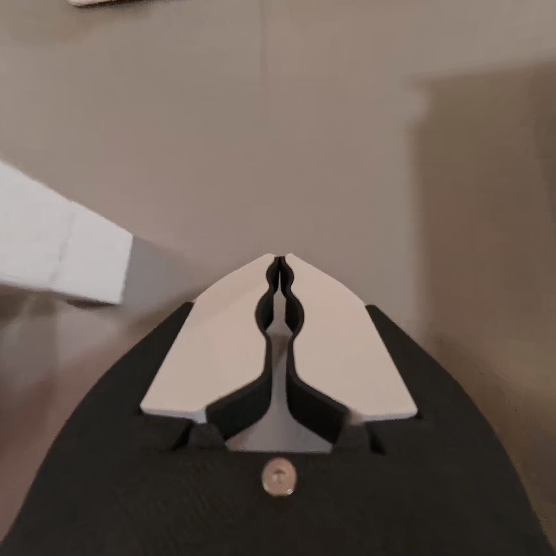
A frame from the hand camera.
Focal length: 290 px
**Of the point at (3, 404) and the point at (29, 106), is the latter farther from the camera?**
yes

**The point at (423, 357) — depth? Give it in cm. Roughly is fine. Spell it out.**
eight centimetres

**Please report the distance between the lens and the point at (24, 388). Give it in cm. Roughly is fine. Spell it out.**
nineteen centimetres

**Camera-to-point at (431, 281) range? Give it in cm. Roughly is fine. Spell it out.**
sixteen centimetres

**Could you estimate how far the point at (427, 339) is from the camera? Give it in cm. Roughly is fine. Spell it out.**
sixteen centimetres

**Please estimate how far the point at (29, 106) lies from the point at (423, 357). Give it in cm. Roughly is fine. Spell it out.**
thirty-five centimetres

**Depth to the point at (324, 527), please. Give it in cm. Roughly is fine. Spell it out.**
five centimetres

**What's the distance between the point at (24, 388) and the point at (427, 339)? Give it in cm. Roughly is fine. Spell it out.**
twenty-five centimetres

